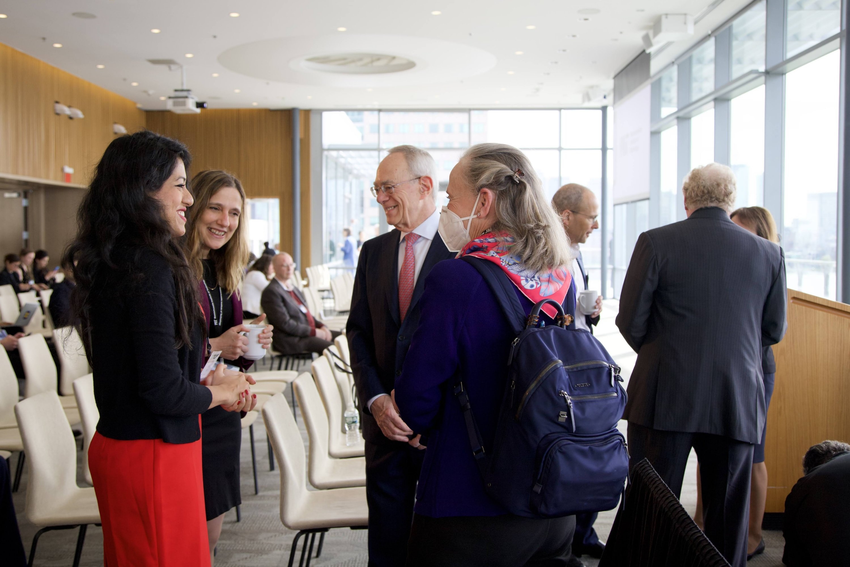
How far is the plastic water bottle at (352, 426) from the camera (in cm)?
371.5
